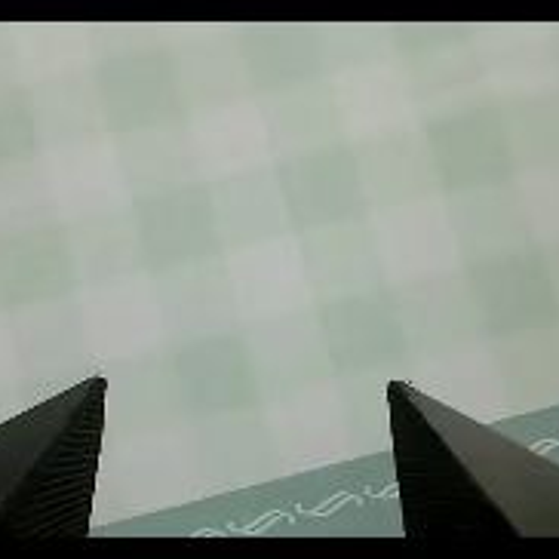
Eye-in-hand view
Estimate the camera's range to the spot at (155, 480). Use meters. -> 0.365 m
What's the range from the camera to the spot at (219, 127) (meters)? -> 0.390 m
The spot at (247, 290): less than 0.2 m from camera? (yes/no) -> No
Need depth of the spot at (204, 204) from the camera. Use meters. -> 0.384 m
Could you estimate how far the spot at (499, 216) is from the camera (meters)? -> 0.381 m
